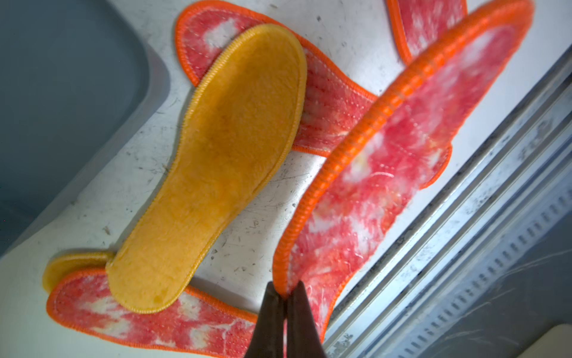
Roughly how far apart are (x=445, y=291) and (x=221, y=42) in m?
0.32

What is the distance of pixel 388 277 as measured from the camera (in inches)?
8.55

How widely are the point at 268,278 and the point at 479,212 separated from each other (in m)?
0.23

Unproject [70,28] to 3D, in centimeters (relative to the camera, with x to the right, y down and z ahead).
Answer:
(-14.3, -9.3, 13.3)

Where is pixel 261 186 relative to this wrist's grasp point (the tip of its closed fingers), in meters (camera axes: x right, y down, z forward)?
(-0.019, -0.044, 0.071)

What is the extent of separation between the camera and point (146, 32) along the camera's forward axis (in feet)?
0.46

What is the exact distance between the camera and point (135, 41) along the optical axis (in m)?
0.14

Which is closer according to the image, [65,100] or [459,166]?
[65,100]

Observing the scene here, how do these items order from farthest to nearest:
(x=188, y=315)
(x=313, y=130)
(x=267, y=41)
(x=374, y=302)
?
(x=374, y=302)
(x=188, y=315)
(x=313, y=130)
(x=267, y=41)

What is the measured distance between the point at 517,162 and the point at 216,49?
11.51 inches

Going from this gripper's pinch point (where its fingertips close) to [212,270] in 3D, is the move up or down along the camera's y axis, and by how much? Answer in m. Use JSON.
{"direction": "down", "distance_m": 0.034}

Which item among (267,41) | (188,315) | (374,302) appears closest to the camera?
(267,41)

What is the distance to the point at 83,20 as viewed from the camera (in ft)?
0.43

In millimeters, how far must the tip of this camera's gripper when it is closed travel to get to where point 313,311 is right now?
21

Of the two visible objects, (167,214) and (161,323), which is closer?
(167,214)

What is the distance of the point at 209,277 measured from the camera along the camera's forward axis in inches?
7.77

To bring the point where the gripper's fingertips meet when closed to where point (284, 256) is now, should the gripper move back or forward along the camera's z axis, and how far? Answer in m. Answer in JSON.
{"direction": "back", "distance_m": 0.018}

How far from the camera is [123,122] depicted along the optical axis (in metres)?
0.15

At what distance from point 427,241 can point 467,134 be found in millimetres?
106

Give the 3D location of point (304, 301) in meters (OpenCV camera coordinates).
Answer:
(0.008, 0.045, 0.078)

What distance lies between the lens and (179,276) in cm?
17.2

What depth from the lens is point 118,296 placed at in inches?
6.62

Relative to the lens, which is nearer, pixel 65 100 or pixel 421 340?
pixel 65 100

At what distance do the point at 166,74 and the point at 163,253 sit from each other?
0.439 ft

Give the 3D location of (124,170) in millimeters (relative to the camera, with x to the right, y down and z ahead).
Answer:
(-131, -6, 163)

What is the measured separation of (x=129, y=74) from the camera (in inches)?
5.62
